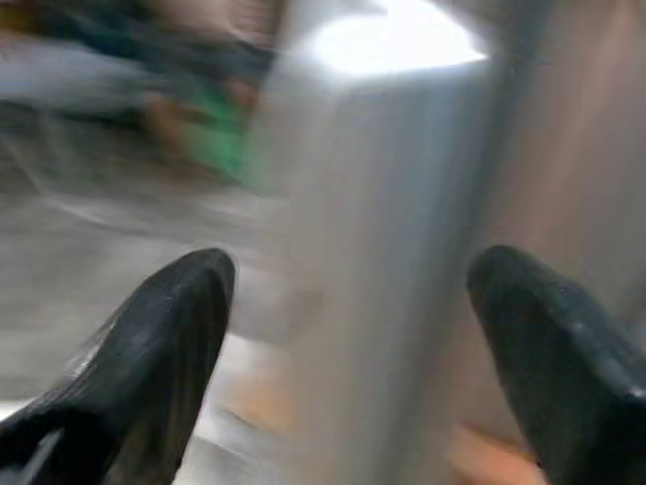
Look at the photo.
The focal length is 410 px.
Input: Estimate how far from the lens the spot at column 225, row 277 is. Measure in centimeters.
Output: It's 9 centimeters away.
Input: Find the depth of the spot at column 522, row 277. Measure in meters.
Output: About 0.08 meters from the camera.
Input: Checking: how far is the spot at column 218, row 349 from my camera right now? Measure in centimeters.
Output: Approximately 9 centimeters.
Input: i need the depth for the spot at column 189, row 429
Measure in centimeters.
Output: Approximately 7 centimeters.
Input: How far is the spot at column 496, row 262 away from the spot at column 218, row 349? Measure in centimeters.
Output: The distance is about 6 centimeters.
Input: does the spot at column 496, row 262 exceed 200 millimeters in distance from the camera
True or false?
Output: False.
